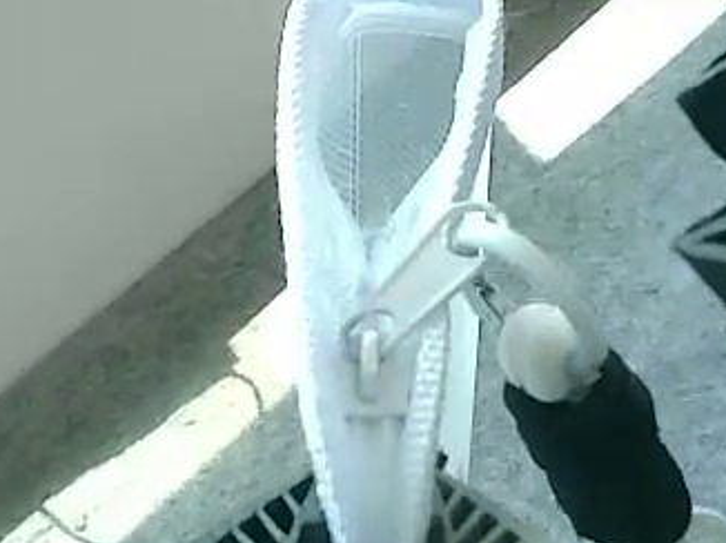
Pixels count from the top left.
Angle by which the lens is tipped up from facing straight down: 54 degrees
